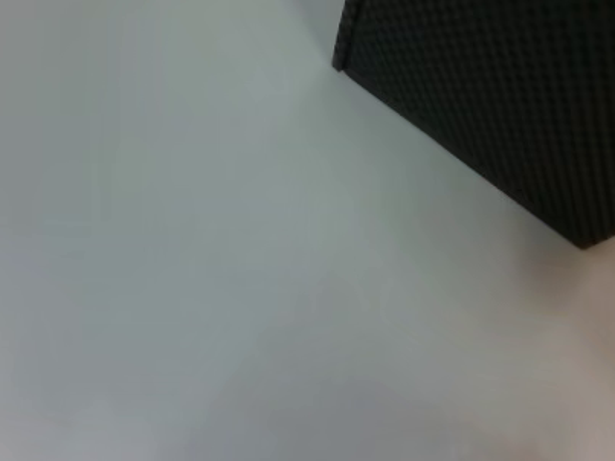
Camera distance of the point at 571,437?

195 mm

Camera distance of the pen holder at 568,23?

135 mm

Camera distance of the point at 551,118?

161 mm

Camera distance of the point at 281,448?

191 mm

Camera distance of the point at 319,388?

194 mm

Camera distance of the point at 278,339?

196 mm

